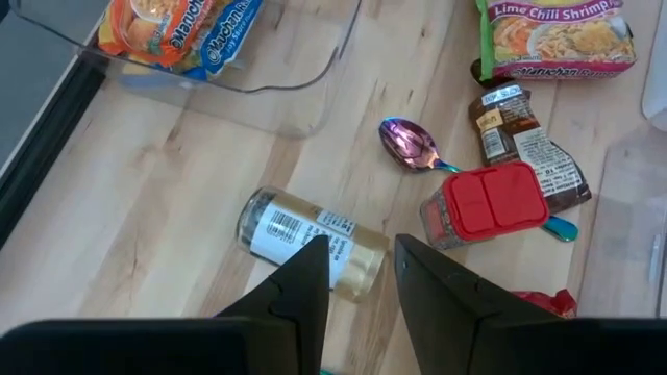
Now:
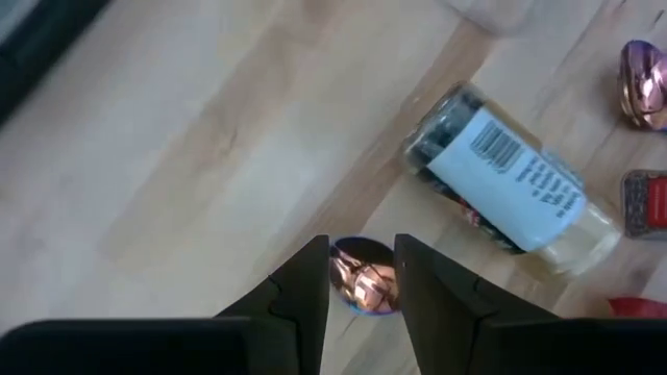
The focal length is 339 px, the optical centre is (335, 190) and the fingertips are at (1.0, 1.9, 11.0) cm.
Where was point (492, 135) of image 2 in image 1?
[279, 219]
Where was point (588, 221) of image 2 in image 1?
[358, 255]
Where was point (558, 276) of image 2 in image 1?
[358, 298]
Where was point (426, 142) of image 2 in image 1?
[245, 232]
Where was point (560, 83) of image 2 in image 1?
[356, 156]
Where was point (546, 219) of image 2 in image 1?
[330, 264]
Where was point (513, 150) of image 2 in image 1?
[294, 225]
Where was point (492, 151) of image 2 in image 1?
[281, 230]
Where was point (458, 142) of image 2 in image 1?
[258, 229]
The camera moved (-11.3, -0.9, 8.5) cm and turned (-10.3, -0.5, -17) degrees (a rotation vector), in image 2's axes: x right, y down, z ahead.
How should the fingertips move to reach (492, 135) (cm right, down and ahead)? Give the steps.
Same point in image 1: (279, 219)
Lens distortion: small
Corrected for the turn = (279, 219) rotated by (10.3, 0.5, 17) degrees = (285, 141)
Disparity in x = 285 - 492 = -207 px
Pixels from centre = 285 - 335 = -50 px
Depth = (focal length * move right - pixels from centre * move ahead) / disparity = (339 * (-11.3) - (-50) * 8.5) / (-207) = (-3830.7 - (-425)) / (-207) = -3405.7 / (-207) = 16.5 cm
Right of the camera = (x - centre x) * depth / focal length = (492 - 335) * 16.5 / 339 = 7.6 cm
Down from the camera = (y - centre y) * depth / focal length = (135 - 190) * 16.5 / 339 = -2.7 cm
From the fingertips = (right, down, depth) - fingertips = (7.6, -2.7, 16.5) - (1.0, 1.9, 11.0) = (6.6, -4.6, 5.5) cm
Between the fingers? no
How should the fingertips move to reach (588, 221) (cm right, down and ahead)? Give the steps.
Same point in image 1: (358, 255)
Lens distortion: small
Corrected for the turn = (358, 255) rotated by (10.3, 0.5, 17) degrees = (350, 198)
Disparity in x = 350 - 588 = -238 px
Pixels from centre = 350 - 335 = 15 px
Depth = (focal length * move right - pixels from centre * move ahead) / disparity = (339 * (-11.3) - 15 * 8.5) / (-238) = (-3830.7 - 127.5) / (-238) = -3958.2 / (-238) = 16.6 cm
Right of the camera: about 12.6 cm
Down from the camera: about 1.5 cm
From the fingertips = (right, down, depth) - fingertips = (12.6, 1.5, 16.6) - (1.0, 1.9, 11.0) = (11.6, -0.4, 5.6) cm
Between the fingers? no
